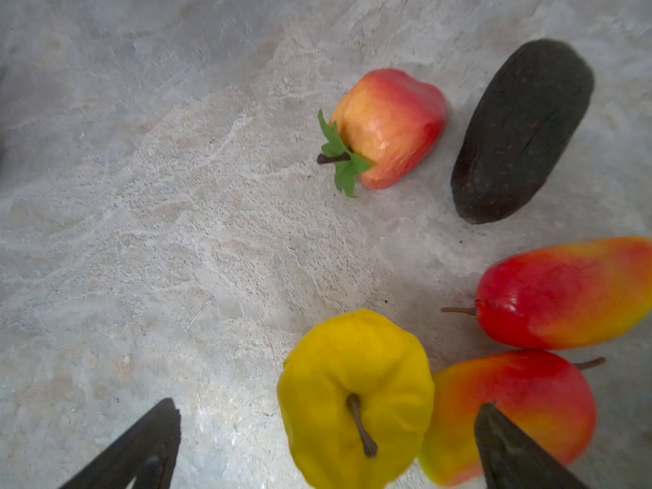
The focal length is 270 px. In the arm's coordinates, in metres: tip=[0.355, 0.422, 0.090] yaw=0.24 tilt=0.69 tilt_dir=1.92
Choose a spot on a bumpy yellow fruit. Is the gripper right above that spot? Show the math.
Bumpy yellow fruit: at (356, 389)
Spot straight below the gripper: (337, 409)
Offset right in the image: about 0.007 m
Offset up in the image: about 0.005 m
Image right, in the arm's axes = (cos(yaw), sin(yaw)) = (cos(0.24), sin(0.24)) = (0.971, 0.238)
Image up, in the arm's axes = (-sin(yaw), cos(yaw)) = (-0.238, 0.971)
Move = offset right * image right + offset up * image up = 0.007 * (0.971, 0.238) + 0.005 * (-0.238, 0.971) = (0.006, 0.007) m
New position = tip + move = (0.355, 0.422) + (0.006, 0.007) = (0.361, 0.429) m
Length of the move = sqrt(0.006^2 + 0.007^2) = 0.009 m
Lined up (within 0.02 m)? 0.009 < 0.02, so yes
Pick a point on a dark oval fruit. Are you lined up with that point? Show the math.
Dark oval fruit: at (521, 131)
Spot straight below the gripper: (337, 409)
Offset right in the image: about 0.091 m
Offset up in the image: about 0.114 m
Image right, in the arm's axes = (cos(yaw), sin(yaw)) = (cos(0.24), sin(0.24)) = (0.971, 0.238)
Image up, in the arm's axes = (-sin(yaw), cos(yaw)) = (-0.238, 0.971)
Move = offset right * image right + offset up * image up = 0.091 * (0.971, 0.238) + 0.114 * (-0.238, 0.971) = (0.061, 0.132) m
New position = tip + move = (0.355, 0.422) + (0.061, 0.132) = (0.416, 0.554) m
Length of the move = sqrt(0.061^2 + 0.132^2) = 0.145 m
Lined up (within 0.02 m)? 0.145 >= 0.02, so no
